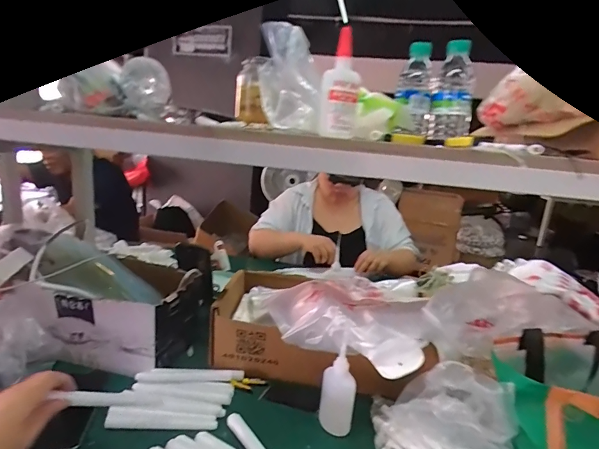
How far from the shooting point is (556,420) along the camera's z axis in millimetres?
448

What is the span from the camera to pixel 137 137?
54.0 cm

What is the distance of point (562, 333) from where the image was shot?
0.526 meters

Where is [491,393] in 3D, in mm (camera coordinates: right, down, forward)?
(236, 208, 470)

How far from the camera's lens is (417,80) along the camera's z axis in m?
0.614

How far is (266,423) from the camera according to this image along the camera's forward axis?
0.582m

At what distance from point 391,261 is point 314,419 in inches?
25.40

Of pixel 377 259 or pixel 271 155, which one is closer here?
pixel 271 155

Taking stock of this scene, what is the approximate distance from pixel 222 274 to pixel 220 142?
0.687 m

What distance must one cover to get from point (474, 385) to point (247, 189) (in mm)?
2486

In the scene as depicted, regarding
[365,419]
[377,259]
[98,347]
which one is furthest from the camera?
[377,259]

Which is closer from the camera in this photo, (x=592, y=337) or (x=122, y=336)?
(x=592, y=337)

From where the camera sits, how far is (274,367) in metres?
0.675

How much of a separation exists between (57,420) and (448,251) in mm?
2373

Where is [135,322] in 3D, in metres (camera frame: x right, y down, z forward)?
(-0.276, 0.164, 0.642)

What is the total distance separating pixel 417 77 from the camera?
611 mm

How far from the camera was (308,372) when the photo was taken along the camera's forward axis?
0.672m

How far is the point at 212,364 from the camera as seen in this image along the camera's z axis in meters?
0.697

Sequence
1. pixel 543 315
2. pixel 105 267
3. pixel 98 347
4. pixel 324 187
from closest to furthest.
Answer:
1. pixel 543 315
2. pixel 98 347
3. pixel 105 267
4. pixel 324 187

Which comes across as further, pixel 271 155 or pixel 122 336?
pixel 122 336

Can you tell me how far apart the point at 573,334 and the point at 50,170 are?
1641 millimetres

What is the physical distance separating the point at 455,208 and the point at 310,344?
6.747ft

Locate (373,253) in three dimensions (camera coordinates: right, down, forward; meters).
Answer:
(0.225, 0.089, 1.166)
